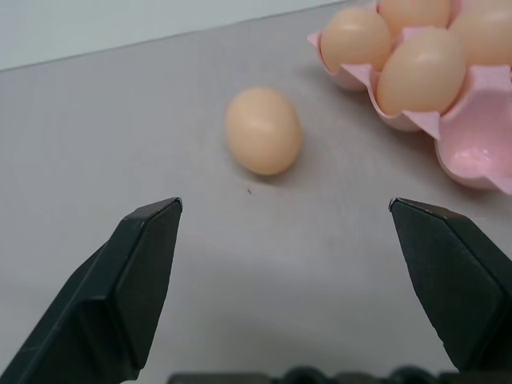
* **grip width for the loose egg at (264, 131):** 3.9 centimeters
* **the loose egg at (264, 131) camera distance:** 15.0 centimeters
